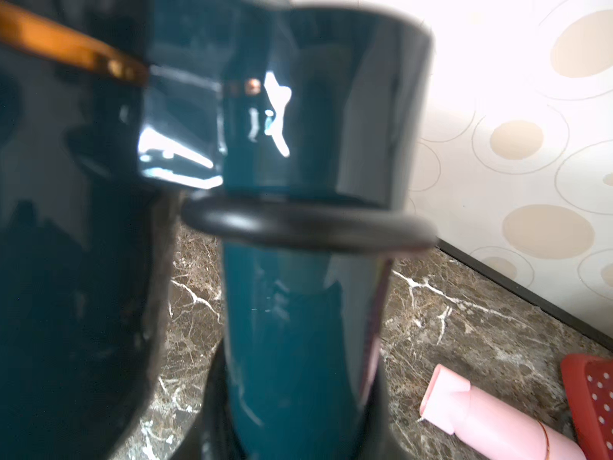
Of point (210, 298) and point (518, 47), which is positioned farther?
point (210, 298)

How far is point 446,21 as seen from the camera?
1.087ft

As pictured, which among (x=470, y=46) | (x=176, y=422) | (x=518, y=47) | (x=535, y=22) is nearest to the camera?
(x=535, y=22)

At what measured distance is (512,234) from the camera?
464 mm

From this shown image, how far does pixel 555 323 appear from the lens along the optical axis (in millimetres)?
449

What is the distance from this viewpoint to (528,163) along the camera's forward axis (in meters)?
0.38

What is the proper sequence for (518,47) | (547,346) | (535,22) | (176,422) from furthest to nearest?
1. (547,346)
2. (176,422)
3. (518,47)
4. (535,22)

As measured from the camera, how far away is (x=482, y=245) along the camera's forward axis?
1.681 feet

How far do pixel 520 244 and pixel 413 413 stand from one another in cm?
31.9

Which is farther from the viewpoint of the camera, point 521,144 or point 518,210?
point 518,210

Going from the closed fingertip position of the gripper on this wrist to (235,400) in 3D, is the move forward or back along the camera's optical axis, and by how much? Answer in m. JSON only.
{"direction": "back", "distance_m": 0.030}

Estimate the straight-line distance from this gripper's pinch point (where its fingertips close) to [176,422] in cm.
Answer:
38.7

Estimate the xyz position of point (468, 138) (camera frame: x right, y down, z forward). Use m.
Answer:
(0.243, -0.130, 0.407)

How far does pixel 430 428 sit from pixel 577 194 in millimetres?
359

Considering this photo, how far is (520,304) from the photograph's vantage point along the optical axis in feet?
1.53

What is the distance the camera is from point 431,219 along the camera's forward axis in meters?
0.54

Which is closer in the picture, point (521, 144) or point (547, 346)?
point (521, 144)

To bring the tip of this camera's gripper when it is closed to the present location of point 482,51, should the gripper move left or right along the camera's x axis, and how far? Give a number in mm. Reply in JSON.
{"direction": "right", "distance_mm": 222}

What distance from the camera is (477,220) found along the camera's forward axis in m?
0.49

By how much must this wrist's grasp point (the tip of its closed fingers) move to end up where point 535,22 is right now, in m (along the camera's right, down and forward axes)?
(0.249, -0.257, 0.196)

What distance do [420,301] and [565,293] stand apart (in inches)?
9.73

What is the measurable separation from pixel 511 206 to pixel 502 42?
229 millimetres

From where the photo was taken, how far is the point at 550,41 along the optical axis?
295 millimetres

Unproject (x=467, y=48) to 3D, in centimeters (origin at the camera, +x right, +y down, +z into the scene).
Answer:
(20.1, -21.3, 33.8)

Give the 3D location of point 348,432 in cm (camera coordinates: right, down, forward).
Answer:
(1.0, 4.8, 6.7)

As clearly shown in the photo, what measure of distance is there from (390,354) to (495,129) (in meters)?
0.34

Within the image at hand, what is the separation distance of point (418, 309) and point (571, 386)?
20.6 cm
